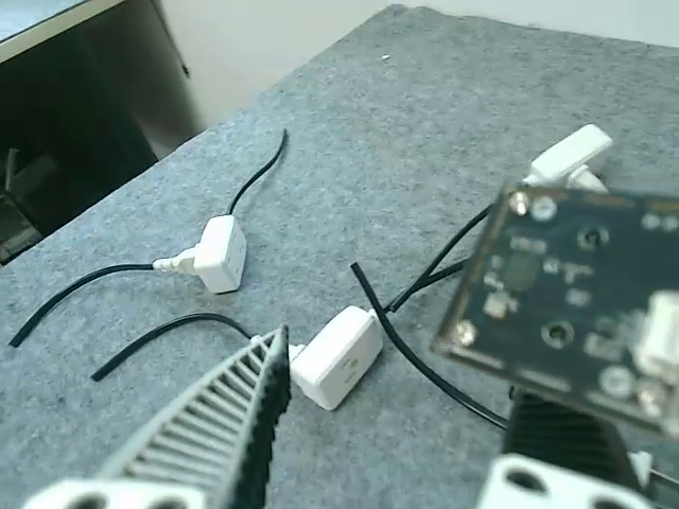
Is point [112, 40] more remote from the camera than point [282, 188]?
(a) Yes
(b) No
a
As seen in the photo, which lies farther from the camera: point [126, 115] or point [586, 461]?
(a) point [126, 115]
(b) point [586, 461]
a
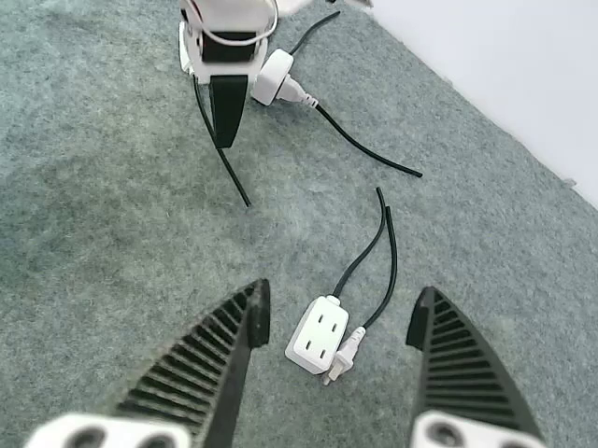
Is point [131, 65] more remote from the camera than point [450, 71]?
(a) No
(b) Yes
a
As seen in the photo, which lies farther from the camera: point [156, 172] or point [288, 106]?
(a) point [156, 172]
(b) point [288, 106]
b
